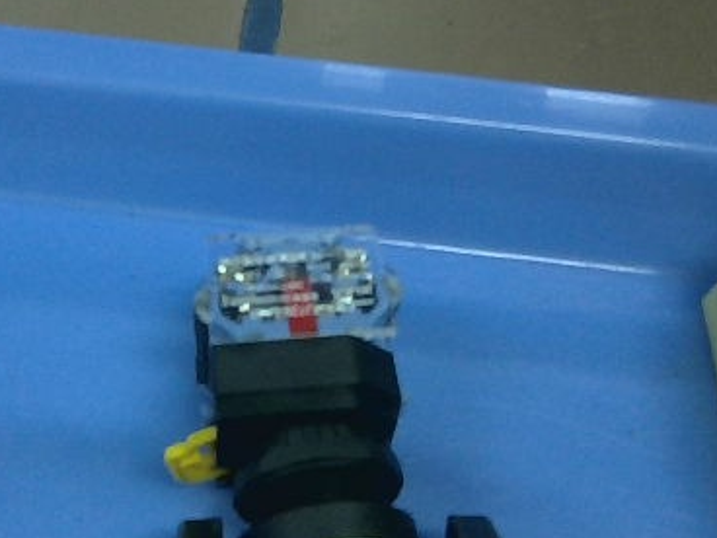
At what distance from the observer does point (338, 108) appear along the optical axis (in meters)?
0.185

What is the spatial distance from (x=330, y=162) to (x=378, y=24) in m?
0.074

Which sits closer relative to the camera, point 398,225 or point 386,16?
point 398,225

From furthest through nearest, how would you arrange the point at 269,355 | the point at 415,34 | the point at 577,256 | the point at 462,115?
the point at 415,34
the point at 577,256
the point at 462,115
the point at 269,355

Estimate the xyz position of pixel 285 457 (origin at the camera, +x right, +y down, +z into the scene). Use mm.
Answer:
(-12, 31, 148)

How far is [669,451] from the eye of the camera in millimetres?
188

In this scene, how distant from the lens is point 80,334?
0.184 meters

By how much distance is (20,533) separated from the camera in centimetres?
16.1

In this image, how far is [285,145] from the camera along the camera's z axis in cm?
18.9

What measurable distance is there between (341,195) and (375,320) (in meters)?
0.043

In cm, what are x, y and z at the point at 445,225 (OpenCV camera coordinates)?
(1.9, -1.0, 20.1)

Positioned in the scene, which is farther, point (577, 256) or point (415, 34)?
point (415, 34)

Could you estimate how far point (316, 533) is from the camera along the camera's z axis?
14.2 cm

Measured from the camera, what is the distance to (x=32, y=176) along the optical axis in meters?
0.194

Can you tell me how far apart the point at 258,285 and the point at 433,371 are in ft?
0.155

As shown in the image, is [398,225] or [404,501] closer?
[404,501]

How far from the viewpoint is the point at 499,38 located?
0.822 ft

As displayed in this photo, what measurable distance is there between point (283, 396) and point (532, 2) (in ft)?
0.519

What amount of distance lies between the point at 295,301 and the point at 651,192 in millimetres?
82

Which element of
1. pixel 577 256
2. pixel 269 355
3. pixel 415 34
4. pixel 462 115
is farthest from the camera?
pixel 415 34

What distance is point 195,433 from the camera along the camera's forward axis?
16.5 cm

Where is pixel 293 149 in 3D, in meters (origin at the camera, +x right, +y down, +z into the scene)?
(-0.014, -0.025, 0.189)

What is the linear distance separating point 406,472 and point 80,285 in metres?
0.078
